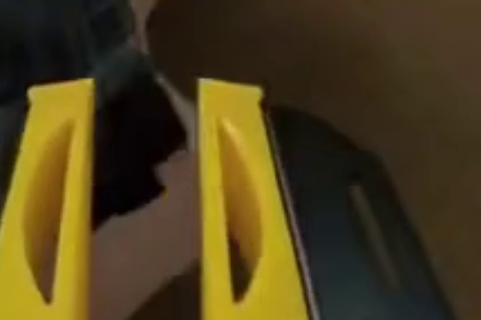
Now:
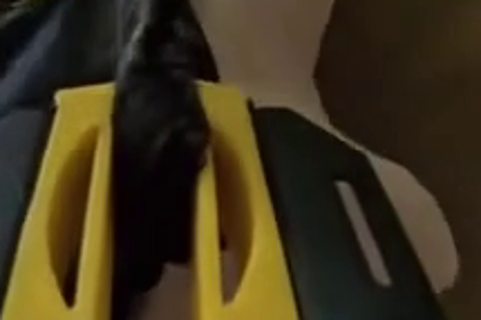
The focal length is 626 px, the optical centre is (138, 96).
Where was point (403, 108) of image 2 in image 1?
[205, 54]
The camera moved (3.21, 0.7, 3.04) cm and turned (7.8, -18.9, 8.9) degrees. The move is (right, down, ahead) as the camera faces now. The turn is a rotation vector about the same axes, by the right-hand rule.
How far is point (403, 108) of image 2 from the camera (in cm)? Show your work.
Same point in image 1: (205, 54)
Lens distortion: too large to triangulate
Estimated depth ~ 107.5 cm
